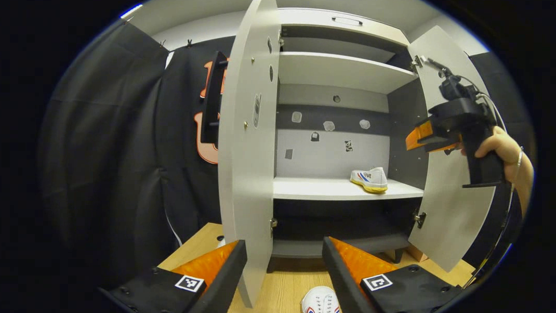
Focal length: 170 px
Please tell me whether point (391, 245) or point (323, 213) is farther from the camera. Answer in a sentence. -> That would be point (323, 213).
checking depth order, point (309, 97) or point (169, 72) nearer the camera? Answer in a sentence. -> I'd say point (309, 97).
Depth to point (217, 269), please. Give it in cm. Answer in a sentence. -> I'd estimate 8.6 cm.
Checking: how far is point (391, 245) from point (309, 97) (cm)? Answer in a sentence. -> They're about 66.3 cm apart.
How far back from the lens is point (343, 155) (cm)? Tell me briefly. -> About 60.3 cm from the camera.
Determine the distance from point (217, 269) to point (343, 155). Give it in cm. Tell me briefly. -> Somewhere around 60.3 cm.
